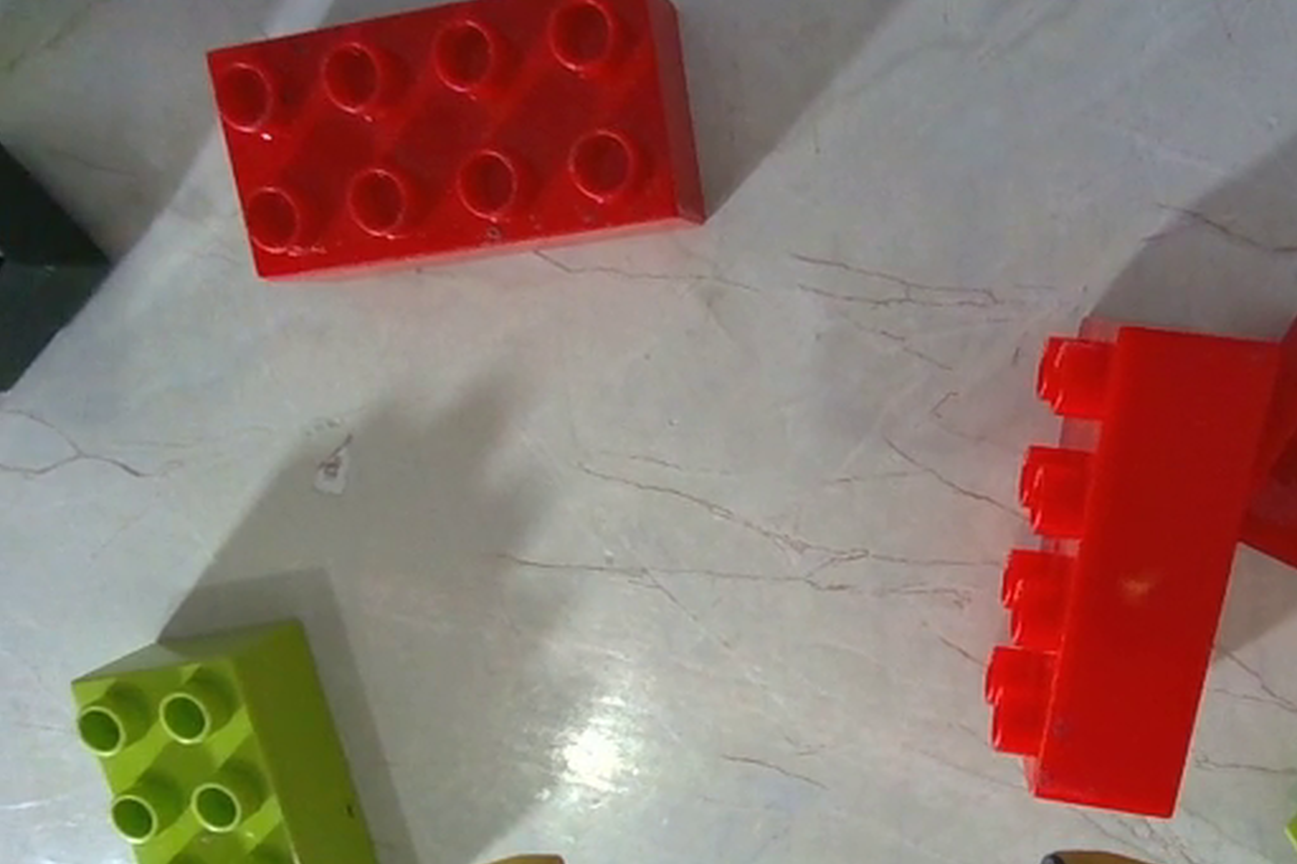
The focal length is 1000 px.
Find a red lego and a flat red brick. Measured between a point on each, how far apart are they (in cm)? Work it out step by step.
Red lego: at (1131, 568), depth ≈ 12.5 cm
Flat red brick: at (459, 120), depth ≈ 13.3 cm
Difference in the image plane ≈ 10.6 cm
Depth difference = 13.3 - 12.5 = 0.8 cm
Distance = √(difference in the image plane² + depth difference²) = √(10.6² + 0.8²) = 10.6 cm
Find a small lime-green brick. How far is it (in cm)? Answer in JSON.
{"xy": [219, 771], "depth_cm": 16.3}
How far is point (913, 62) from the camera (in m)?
0.143
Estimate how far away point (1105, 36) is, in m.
0.139
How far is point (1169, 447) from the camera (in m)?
0.121
